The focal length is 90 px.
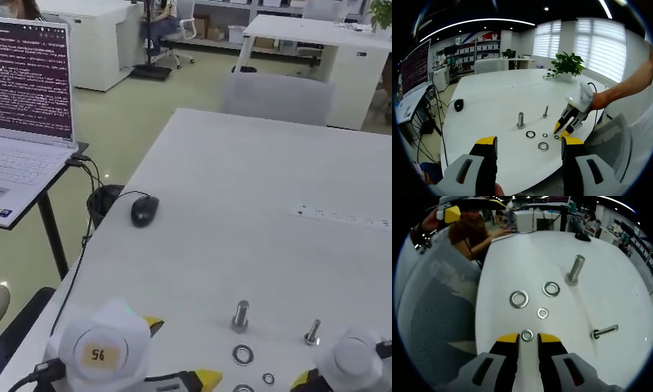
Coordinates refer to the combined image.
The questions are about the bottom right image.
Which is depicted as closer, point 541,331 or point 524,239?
point 541,331

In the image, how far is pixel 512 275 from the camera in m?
0.198

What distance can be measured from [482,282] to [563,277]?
19.7 cm

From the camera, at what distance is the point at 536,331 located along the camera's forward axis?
5.12 inches

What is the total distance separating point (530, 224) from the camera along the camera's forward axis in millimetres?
1405

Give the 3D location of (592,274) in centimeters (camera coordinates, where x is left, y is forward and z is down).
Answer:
(-18.5, 18.4, -5.9)

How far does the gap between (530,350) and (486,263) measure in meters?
0.258

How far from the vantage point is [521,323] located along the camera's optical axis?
139 millimetres

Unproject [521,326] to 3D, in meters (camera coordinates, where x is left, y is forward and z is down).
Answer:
(0.006, 0.136, 0.051)

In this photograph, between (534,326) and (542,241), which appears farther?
(542,241)

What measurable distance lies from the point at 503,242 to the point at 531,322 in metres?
0.339

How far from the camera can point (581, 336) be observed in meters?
0.114

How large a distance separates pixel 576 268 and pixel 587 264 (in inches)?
5.03

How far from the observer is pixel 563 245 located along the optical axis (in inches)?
10.46

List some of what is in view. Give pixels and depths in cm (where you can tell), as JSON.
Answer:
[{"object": "small upright bolt", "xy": [605, 331]}, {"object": "grey mesh chair", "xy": [437, 302]}, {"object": "large upright bolt", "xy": [575, 269], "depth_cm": 14.0}, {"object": "small washer", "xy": [542, 312], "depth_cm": 14.5}]

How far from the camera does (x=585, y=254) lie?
0.233 m

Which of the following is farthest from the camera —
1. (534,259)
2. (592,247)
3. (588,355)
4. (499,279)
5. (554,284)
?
(592,247)

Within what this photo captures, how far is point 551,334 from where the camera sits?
12.6cm
